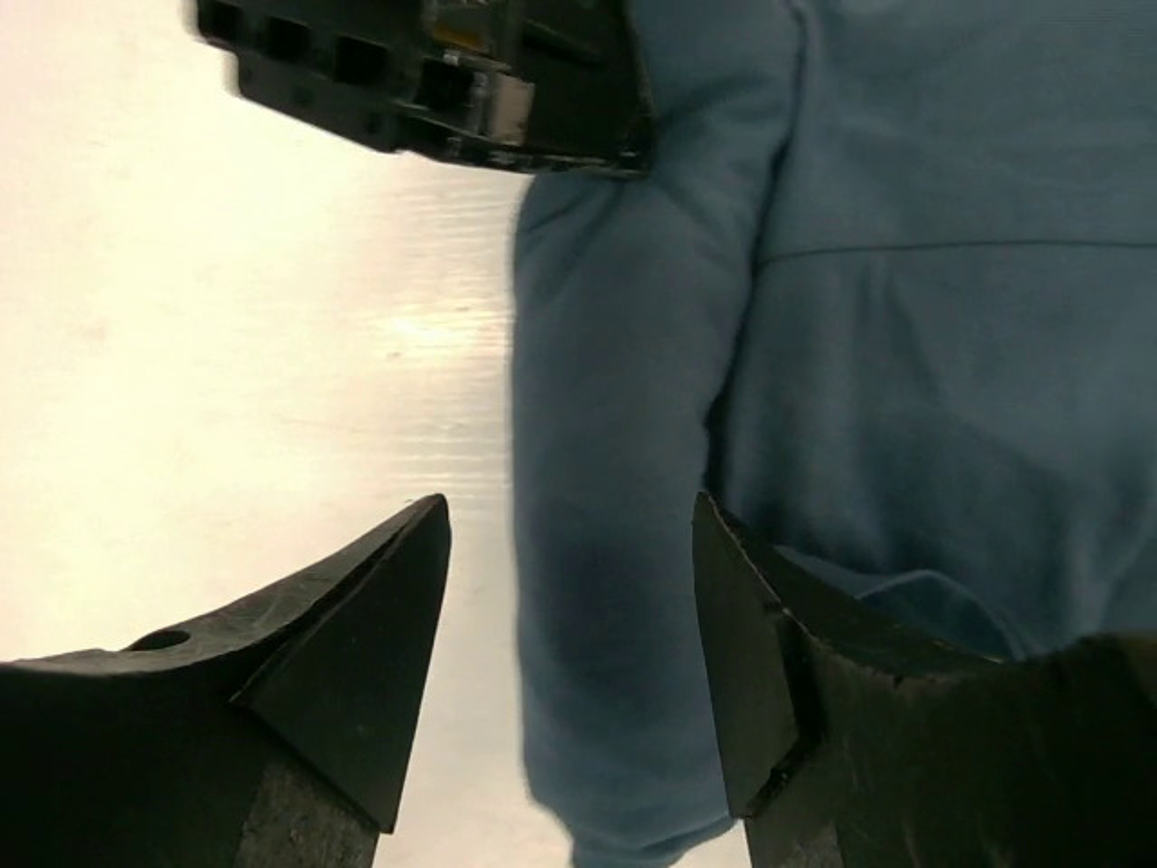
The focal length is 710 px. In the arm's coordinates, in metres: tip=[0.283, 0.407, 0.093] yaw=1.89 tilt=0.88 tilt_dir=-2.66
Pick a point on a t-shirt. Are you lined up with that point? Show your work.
T-shirt: pixel (615, 599)
Spot straight below the gripper: (605, 498)
Offset right in the image ≈ 0.003 m
Offset up in the image ≈ -0.026 m
Image right, in the arm's axes = (cos(yaw), sin(yaw)) = (cos(1.89), sin(1.89)) = (-0.314, 0.949)
Image up, in the arm's axes = (-sin(yaw), cos(yaw)) = (-0.949, -0.314)
Move = offset right * image right + offset up * image up = 0.003 * (-0.314, 0.949) + (-0.026) * (-0.949, -0.314) = (0.024, 0.011) m
New position = tip + move = (0.283, 0.407) + (0.024, 0.011) = (0.307, 0.418) m
Distance to move = sqrt(0.024^2 + 0.011^2) = 0.026 m
Lined up (within 0.02 m)? 0.026 >= 0.02, so no
